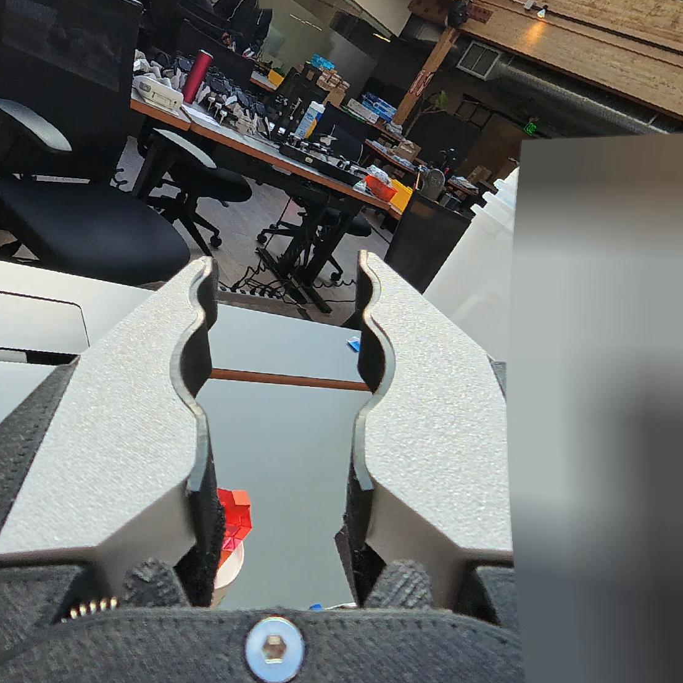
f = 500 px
In the comparison between pixel [237, 269] and pixel [127, 117], the closer to the camera is pixel [127, 117].
Between pixel [142, 263] and pixel [320, 521], the object deeper in the scene is pixel [142, 263].
As the crow flies, pixel [348, 258] to pixel [237, 269] is 1.55 metres.
The z-distance from the camera to pixel [348, 258] is 4.18 metres.
